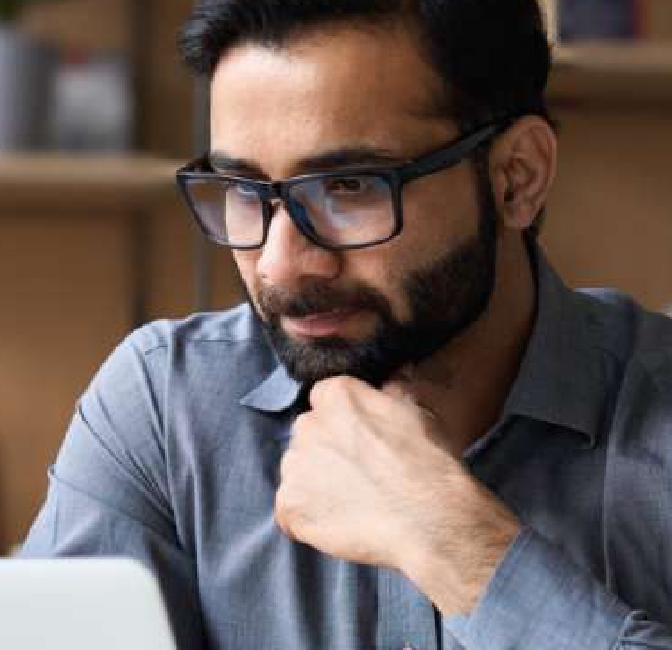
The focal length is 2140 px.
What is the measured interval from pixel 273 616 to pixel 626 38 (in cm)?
169

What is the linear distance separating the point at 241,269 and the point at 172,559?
0.23 meters

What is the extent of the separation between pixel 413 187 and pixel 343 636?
1.09 ft

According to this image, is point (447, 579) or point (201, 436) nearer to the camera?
point (447, 579)

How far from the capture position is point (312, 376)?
1560 mm

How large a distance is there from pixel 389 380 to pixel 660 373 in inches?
8.0

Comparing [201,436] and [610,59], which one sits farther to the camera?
[610,59]

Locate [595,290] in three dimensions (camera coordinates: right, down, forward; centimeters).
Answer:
(22, -3, 177)

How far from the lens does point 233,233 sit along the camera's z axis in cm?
154

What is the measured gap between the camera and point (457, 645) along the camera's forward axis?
1533 mm

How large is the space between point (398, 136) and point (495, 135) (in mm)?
106

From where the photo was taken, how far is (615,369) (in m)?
1.63

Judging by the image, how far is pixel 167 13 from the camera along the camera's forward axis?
10.3 feet

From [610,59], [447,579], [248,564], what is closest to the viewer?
[447,579]

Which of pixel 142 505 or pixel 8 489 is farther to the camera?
pixel 8 489

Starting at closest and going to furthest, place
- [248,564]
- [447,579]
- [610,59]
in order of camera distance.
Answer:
[447,579], [248,564], [610,59]

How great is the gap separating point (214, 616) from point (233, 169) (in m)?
0.34

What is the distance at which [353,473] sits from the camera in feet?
4.75

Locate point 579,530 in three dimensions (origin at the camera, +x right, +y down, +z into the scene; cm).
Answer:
(18, 15, 156)

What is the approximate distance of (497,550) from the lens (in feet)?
4.40

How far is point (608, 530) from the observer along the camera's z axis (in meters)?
1.54

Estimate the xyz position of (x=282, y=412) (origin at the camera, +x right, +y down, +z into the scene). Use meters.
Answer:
(-0.04, 0.07, 1.66)

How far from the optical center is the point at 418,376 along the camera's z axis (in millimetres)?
1651
